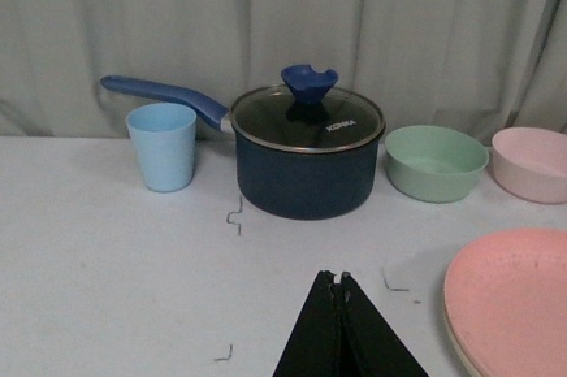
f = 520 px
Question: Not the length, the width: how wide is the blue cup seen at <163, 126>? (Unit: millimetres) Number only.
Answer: 65

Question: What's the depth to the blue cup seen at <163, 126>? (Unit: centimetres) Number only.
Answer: 60.3

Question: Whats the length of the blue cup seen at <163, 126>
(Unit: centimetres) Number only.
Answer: 10.2

